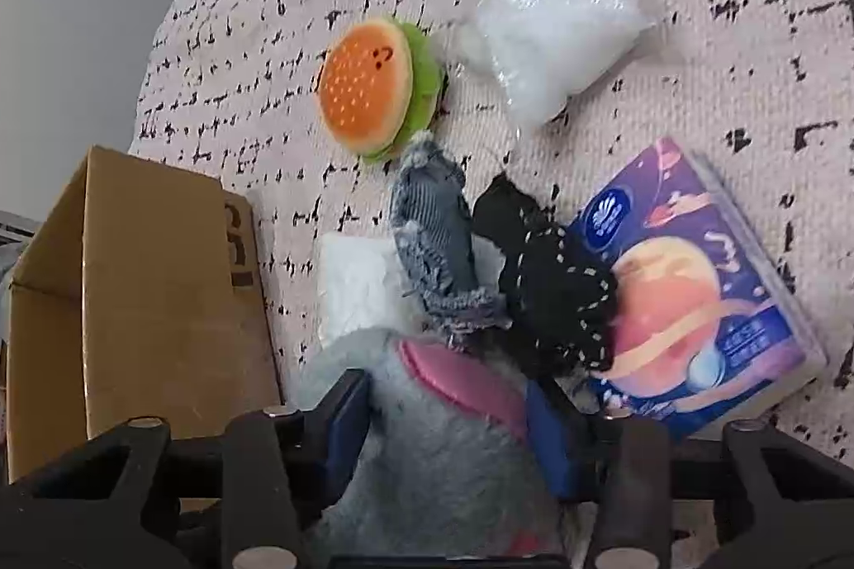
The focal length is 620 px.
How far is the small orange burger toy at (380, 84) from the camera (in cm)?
24.7
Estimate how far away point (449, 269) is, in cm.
16.4
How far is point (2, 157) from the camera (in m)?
1.09
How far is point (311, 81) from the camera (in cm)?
30.4
